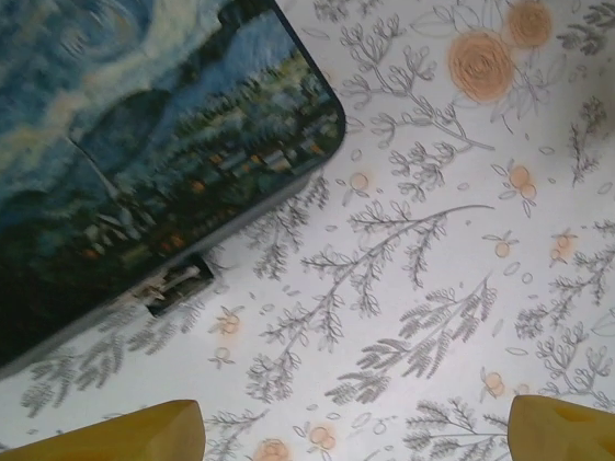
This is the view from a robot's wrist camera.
In the camera image, which side of the small metal latch at (177, 287), right or left, is the one nearer the gripper? Answer: right
From the wrist camera's view, which side of the small metal latch at (177, 287) faces away from the gripper: right or left? Answer: left
